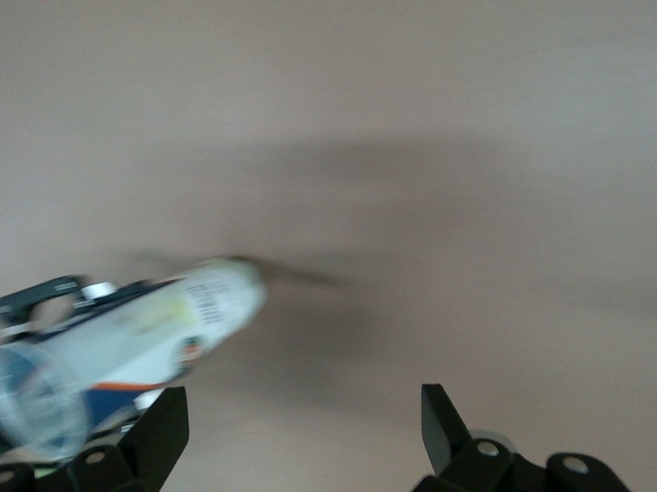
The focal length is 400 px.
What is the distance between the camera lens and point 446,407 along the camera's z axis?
0.128m

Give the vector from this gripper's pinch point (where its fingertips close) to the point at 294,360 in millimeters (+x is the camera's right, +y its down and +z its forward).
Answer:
(-28, 59, 253)

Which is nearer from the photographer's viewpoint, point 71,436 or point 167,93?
point 71,436

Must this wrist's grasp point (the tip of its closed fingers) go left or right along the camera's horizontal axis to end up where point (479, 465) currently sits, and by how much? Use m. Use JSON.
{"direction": "right", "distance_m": 0.048}

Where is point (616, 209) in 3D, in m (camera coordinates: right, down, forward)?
(0.205, -0.027, 0.282)

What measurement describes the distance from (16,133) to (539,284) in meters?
0.591

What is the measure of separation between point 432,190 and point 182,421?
251mm

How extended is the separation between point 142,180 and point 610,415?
0.489m

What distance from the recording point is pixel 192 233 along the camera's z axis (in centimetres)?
42.0

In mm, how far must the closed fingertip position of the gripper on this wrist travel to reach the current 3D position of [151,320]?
166

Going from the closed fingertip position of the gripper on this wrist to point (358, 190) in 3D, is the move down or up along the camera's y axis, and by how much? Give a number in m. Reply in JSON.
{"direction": "up", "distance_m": 0.110}

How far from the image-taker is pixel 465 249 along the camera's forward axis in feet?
1.070

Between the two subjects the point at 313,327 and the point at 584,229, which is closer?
the point at 584,229

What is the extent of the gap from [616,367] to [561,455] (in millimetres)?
268

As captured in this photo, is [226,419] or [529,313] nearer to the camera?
[529,313]

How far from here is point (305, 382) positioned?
16.51 inches

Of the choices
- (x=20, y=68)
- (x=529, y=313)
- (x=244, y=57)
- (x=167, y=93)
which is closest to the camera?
(x=529, y=313)

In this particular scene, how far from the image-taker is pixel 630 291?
0.292 meters

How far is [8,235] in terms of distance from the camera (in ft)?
1.739

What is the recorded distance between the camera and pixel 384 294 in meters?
0.362

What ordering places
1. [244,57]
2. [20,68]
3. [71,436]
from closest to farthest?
[71,436] < [244,57] < [20,68]

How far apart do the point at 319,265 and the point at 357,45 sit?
192 mm

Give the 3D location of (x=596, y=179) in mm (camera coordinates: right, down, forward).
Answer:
(190, -49, 281)

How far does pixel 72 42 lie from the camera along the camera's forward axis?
41.0cm

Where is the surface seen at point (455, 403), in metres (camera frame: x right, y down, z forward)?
(0.115, 0.144, 0.365)

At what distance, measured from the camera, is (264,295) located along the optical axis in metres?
0.409

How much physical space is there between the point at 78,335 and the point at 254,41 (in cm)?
26.9
